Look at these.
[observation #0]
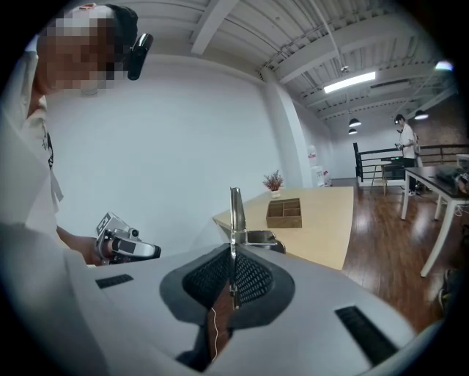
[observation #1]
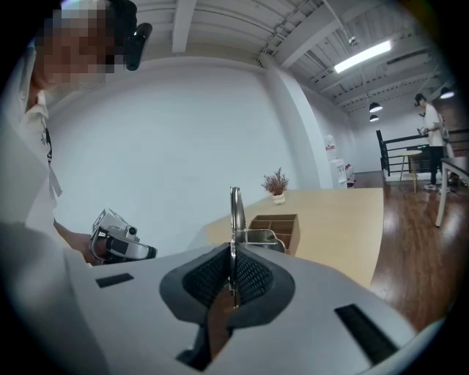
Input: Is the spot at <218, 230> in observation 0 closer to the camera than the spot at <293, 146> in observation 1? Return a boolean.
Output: true
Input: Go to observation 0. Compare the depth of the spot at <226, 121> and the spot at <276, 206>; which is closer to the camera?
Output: the spot at <276, 206>
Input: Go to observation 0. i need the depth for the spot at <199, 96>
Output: 92.2 cm
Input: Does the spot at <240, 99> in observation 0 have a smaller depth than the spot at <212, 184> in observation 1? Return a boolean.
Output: false
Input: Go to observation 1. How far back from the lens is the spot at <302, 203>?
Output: 68.2 cm
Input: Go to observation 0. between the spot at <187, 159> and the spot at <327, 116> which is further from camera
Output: the spot at <327, 116>
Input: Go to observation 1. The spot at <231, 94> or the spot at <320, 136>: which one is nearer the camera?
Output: the spot at <231, 94>
